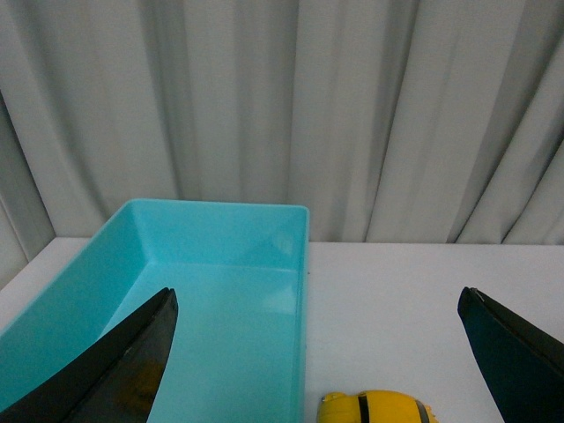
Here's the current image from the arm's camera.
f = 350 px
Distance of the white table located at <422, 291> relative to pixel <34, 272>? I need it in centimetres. 54.7cm
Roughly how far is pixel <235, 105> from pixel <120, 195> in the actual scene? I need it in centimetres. 23.4cm
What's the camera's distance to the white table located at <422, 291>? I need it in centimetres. 47.5cm
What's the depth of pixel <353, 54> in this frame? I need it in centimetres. 40.0cm
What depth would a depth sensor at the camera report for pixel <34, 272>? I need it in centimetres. 50.1cm
